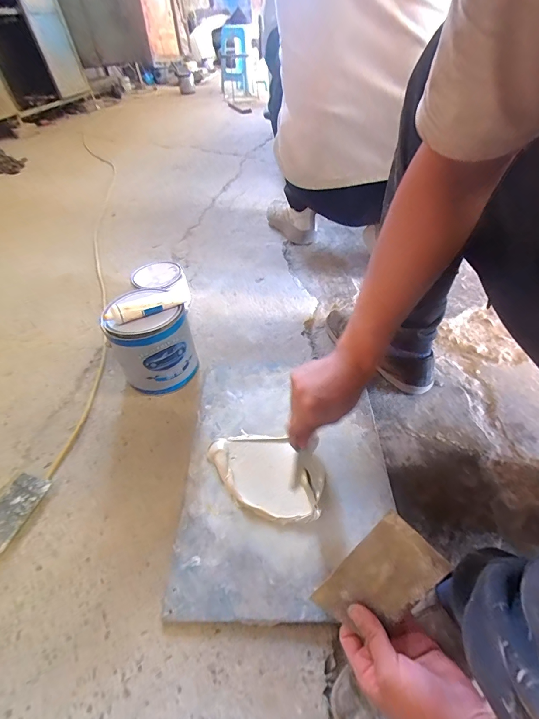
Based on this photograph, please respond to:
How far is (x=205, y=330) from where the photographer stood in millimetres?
841

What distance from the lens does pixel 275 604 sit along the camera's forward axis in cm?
43.6

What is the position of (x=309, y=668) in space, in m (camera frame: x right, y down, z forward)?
(0.047, 0.367, 0.404)

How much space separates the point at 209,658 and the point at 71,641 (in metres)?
0.177

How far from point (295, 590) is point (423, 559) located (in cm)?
18.5

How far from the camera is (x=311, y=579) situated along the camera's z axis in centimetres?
45.2

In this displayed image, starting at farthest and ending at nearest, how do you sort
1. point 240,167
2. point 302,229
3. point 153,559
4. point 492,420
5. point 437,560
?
point 240,167 → point 302,229 → point 492,420 → point 153,559 → point 437,560

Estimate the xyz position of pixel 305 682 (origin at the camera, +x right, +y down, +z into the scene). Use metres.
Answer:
(0.042, 0.377, 0.396)

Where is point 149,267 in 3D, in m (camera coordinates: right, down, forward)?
(-0.312, -0.239, 0.885)

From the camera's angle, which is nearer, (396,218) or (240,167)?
(396,218)

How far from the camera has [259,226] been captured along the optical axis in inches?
48.79

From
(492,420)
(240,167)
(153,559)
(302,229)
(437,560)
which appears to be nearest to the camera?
(437,560)

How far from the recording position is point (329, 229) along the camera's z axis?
123.6cm

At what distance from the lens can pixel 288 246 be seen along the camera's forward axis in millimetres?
1138

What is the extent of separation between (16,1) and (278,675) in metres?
2.882

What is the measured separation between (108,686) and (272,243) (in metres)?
1.092

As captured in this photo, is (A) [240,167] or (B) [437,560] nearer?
(B) [437,560]

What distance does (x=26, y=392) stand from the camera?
715mm

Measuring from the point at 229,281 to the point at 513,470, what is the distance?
30.81 inches

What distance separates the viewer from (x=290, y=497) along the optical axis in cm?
52.1

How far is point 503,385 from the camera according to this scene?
2.288 ft

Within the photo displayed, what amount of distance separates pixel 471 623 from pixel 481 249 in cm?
45.1

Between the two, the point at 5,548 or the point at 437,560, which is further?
the point at 5,548
